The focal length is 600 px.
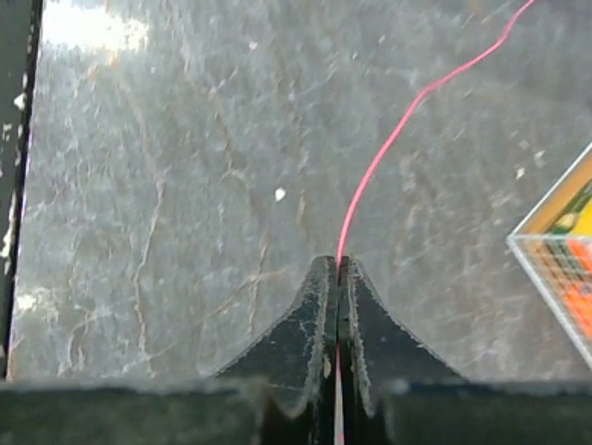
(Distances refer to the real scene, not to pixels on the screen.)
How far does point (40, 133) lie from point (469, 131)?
295 mm

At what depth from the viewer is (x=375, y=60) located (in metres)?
0.42

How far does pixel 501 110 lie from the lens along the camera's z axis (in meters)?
0.46

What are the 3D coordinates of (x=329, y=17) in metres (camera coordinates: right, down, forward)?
(0.023, -0.142, 0.406)

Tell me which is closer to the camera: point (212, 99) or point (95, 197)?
point (95, 197)

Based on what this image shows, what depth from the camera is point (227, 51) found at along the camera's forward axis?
382 millimetres

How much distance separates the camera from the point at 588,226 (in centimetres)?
42.1

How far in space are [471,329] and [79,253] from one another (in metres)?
0.28

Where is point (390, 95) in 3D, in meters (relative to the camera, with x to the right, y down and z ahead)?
(0.068, -0.092, 0.423)

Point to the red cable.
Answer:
[428,92]

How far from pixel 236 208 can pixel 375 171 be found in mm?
103

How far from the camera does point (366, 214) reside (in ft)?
1.37

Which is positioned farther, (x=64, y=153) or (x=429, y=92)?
(x=429, y=92)

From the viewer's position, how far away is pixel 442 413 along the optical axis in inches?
1.29

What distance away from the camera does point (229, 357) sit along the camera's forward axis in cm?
38.4

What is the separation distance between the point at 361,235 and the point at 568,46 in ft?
0.83

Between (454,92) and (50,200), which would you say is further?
(454,92)

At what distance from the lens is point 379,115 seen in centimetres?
42.0
